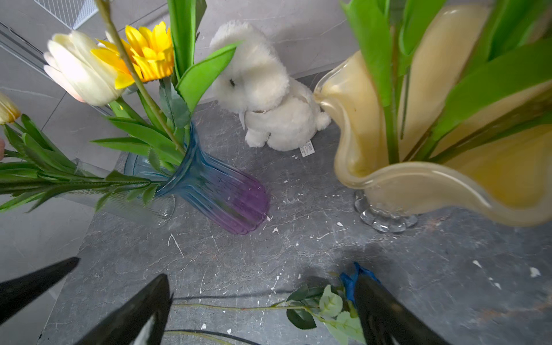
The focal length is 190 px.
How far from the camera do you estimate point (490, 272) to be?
233mm

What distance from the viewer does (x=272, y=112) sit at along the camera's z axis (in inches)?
12.64

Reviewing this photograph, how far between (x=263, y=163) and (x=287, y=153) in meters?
0.056

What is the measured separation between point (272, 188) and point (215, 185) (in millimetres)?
157

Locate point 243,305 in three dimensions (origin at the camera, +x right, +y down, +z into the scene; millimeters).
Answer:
(-37, 208, 324)

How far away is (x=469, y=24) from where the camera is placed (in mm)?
121

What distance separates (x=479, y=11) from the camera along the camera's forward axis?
0.114m

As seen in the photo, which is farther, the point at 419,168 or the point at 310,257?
the point at 310,257

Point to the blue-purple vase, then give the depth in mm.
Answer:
(215,191), 259 mm

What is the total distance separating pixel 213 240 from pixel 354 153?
13.63 inches

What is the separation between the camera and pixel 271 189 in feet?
1.282

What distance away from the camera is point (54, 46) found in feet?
0.402

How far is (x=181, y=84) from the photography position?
5.99 inches

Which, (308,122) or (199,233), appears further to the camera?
(199,233)

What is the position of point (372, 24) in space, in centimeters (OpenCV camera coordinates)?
(6.0, -7.7, 10.8)

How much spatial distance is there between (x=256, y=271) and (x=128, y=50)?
1.070 ft

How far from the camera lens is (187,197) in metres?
0.248

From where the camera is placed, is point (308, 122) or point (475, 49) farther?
point (308, 122)
